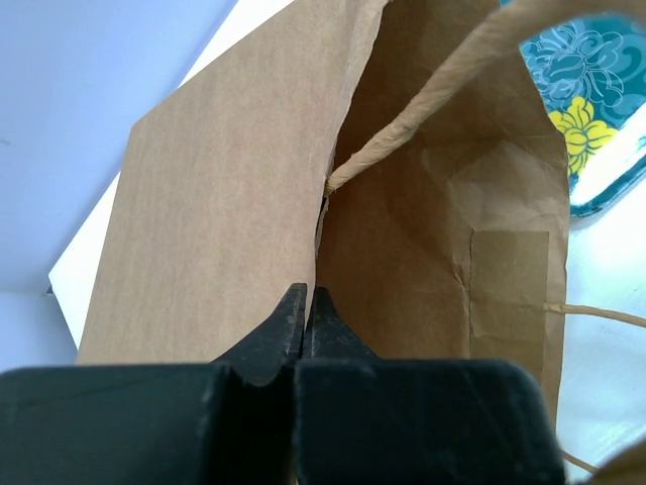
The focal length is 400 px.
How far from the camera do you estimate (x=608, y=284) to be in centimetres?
24.6

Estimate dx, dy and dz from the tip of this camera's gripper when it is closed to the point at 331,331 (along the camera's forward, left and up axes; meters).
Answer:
(-0.054, -0.007, -0.004)

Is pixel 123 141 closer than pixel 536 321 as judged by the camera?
No

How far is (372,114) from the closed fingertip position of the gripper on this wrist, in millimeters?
96

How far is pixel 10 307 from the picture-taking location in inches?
20.90

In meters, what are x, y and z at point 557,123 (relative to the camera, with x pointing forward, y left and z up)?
(0.277, -0.164, 0.088)

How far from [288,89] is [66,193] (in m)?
0.487

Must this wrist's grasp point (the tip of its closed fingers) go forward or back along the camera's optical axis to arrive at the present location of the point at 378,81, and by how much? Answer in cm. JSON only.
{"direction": "forward", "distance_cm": 2.9}

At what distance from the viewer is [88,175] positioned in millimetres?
519

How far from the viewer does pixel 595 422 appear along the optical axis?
23.6 centimetres

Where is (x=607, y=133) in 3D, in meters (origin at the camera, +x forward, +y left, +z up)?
(0.260, -0.188, 0.076)

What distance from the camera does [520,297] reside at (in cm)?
22.4

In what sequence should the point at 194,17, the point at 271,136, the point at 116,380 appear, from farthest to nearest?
the point at 194,17 → the point at 271,136 → the point at 116,380

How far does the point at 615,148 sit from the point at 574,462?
20.0cm

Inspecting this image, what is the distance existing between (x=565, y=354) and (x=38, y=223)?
60.9 cm

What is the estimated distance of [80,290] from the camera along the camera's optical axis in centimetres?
52.3

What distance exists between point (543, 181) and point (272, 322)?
7.19 inches

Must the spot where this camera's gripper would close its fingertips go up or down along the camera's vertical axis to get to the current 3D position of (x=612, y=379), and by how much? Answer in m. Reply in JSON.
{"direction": "down", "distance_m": 0.063}

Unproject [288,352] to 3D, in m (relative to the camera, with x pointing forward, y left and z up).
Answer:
(0.084, 0.008, -0.022)

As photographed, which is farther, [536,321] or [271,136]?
[536,321]

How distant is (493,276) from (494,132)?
0.082m

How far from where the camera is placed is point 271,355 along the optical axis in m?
0.082

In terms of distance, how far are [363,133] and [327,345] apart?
5.21 inches

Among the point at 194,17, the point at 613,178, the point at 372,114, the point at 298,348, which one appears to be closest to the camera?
the point at 298,348

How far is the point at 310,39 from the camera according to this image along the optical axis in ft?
0.501

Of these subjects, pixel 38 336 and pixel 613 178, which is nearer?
pixel 613 178

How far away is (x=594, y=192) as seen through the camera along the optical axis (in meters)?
0.257
